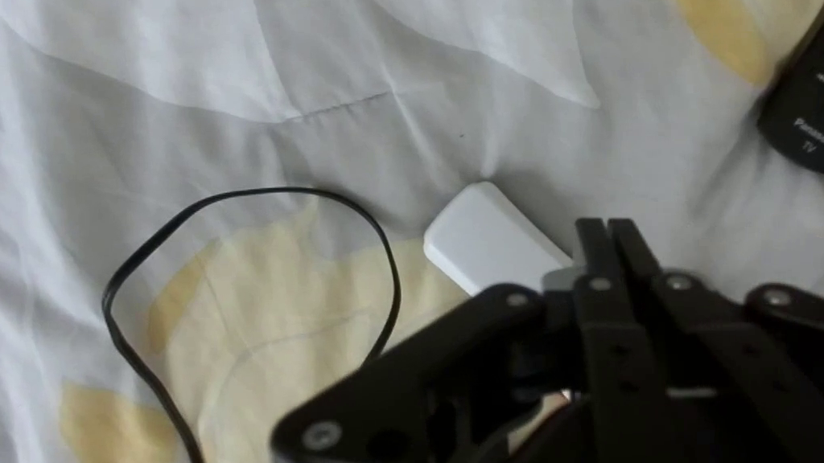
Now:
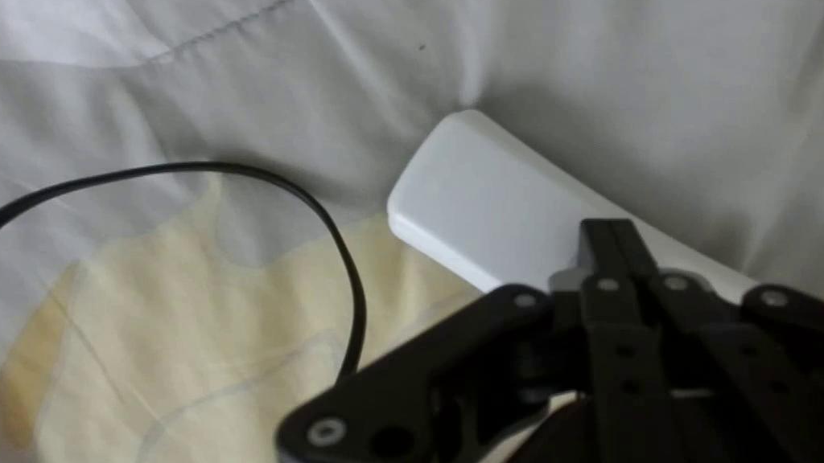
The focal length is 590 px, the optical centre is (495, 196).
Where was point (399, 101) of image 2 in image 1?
[441, 169]
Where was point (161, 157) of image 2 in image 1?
[284, 181]
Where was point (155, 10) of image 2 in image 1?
[298, 91]
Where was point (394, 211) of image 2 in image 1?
[428, 241]
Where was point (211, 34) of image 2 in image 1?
[329, 110]
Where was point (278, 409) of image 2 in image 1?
[326, 356]
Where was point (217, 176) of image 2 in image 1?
[316, 198]
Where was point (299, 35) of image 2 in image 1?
[385, 119]
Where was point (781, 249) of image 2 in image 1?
hidden
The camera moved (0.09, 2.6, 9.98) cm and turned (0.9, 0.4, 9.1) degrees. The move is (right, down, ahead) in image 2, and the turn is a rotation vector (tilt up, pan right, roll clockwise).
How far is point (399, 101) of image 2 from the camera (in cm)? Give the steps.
Match in image 1: (441, 169)
Lens distortion: small
With the camera's turn undone = (441, 169) rotated by (-0.9, -0.4, -9.1) degrees = (434, 187)
Disparity in y = 187 - 101 = 86 px
Pixels from centre = 187 - 196 = -9 px
Depth = (focal length * move down - pixels from centre * move ahead) / disparity = (590 * 2.6 - (-9) * 9.98) / 86 = (1534 - (-89.82)) / 86 = 1623.82 / 86 = 18.9 cm
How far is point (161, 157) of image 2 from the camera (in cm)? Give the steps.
Match in image 1: (284, 181)
Lens distortion: small
With the camera's turn undone = (284, 181) rotated by (-0.9, -0.4, -9.1) degrees = (280, 224)
Disparity in x = 280 - 161 = 119 px
Pixels from centre = 280 - 495 = -215 px
Depth = (focal length * move right - pixels from centre * move ahead) / disparity = (590 * 0.09 - (-215) * 9.98) / 119 = (53.1 - (-2145.7)) / 119 = 2198.8 / 119 = 18.5 cm
